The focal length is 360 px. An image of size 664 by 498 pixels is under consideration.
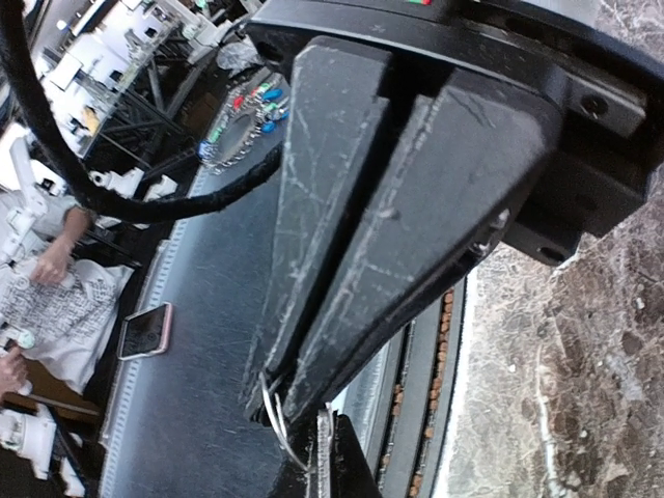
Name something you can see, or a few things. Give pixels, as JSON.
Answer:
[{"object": "ring", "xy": [275, 422]}]

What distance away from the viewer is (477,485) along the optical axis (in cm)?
18.9

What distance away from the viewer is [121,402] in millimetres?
479

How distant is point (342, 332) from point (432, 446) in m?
0.219

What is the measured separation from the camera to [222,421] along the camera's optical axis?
0.341m

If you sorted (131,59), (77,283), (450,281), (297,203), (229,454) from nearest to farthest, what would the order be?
(297,203), (450,281), (229,454), (77,283), (131,59)

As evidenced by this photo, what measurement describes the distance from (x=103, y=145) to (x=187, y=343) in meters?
2.923

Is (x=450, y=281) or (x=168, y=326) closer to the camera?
(x=450, y=281)

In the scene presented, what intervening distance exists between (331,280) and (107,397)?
64.5 centimetres

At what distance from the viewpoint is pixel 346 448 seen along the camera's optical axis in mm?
73

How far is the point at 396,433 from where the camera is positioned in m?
0.241

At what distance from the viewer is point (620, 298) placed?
0.184 metres

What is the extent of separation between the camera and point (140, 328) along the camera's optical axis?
20.12 inches

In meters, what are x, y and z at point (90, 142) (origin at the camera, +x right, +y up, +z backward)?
(-1.815, 0.840, -2.304)

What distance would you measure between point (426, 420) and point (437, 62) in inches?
9.72

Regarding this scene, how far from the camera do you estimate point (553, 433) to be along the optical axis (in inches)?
6.97

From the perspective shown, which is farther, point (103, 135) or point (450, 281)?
point (103, 135)

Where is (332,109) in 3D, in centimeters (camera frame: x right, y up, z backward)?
(0.2, 2.4, -5.8)
